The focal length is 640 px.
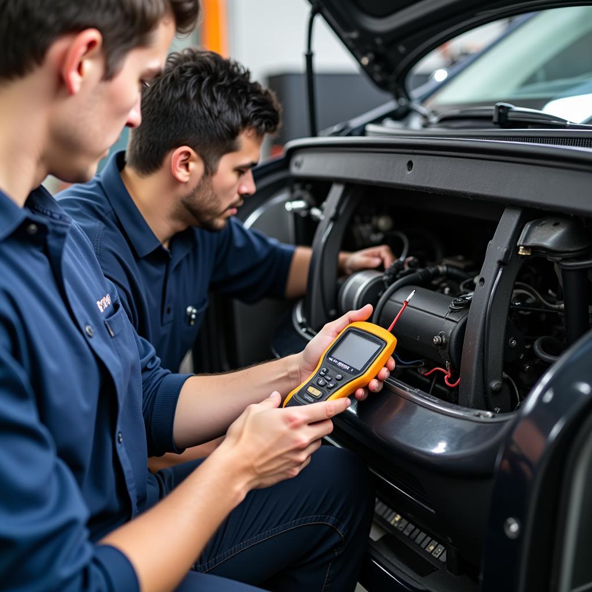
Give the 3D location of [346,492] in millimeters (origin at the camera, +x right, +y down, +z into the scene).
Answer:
(86, 333, 1088)

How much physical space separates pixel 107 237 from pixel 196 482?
2.06 ft

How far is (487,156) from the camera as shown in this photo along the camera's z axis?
941 mm

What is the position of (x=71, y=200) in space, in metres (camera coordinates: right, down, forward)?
(-0.44, -0.19, 1.27)

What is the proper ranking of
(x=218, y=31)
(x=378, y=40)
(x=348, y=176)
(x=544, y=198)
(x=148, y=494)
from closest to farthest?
(x=544, y=198) → (x=148, y=494) → (x=348, y=176) → (x=378, y=40) → (x=218, y=31)

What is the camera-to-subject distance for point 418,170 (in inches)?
42.1

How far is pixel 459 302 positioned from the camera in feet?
3.25

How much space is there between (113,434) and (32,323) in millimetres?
210

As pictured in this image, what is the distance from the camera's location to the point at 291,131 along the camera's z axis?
3.38 metres

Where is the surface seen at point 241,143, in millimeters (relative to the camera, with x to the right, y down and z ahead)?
(-118, -330, 1382)

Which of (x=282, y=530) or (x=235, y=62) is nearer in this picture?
(x=282, y=530)

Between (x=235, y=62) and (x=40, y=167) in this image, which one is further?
(x=235, y=62)

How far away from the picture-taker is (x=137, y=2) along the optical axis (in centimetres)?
73

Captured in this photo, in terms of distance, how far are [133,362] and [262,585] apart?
1.54ft

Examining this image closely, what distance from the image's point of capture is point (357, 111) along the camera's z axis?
3418 millimetres

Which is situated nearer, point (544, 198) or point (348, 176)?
point (544, 198)

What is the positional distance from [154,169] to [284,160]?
38cm

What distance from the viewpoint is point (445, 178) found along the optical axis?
101 centimetres

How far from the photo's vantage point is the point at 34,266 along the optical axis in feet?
2.45

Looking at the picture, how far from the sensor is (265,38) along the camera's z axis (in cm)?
461

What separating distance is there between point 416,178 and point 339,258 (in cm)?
41

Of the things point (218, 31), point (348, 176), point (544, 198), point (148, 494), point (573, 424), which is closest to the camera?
point (573, 424)

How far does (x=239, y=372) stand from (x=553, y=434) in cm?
58
